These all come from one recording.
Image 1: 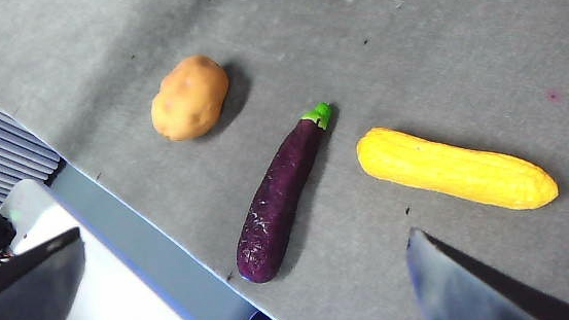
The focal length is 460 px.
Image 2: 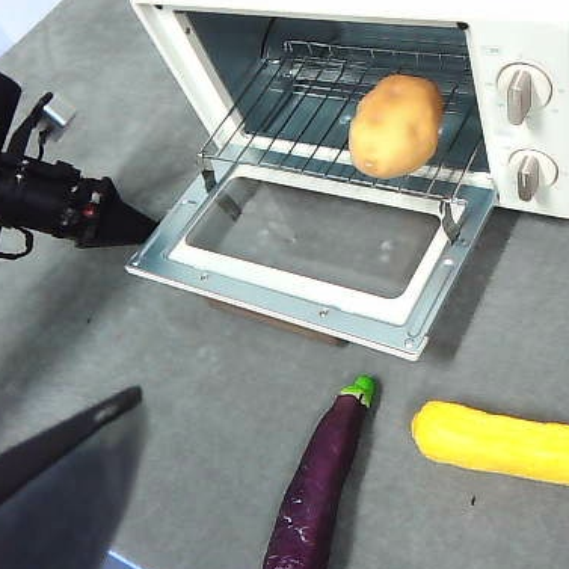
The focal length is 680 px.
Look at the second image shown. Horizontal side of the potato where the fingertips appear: left
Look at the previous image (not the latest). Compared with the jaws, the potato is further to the left in the image.
